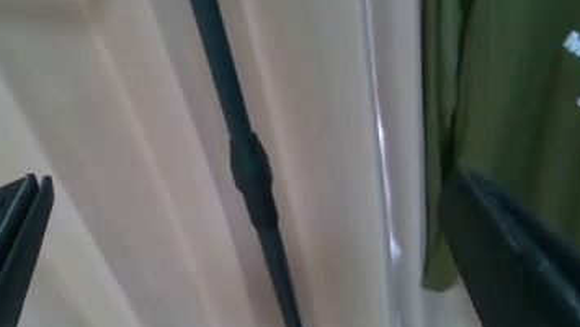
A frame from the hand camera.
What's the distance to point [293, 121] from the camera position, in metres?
0.701 m
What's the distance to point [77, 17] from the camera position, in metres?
0.561 m
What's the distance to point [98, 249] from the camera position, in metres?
0.686 m
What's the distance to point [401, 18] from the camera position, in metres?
0.598 m
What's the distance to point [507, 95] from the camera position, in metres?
0.638 m
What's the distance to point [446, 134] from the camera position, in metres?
0.726 m
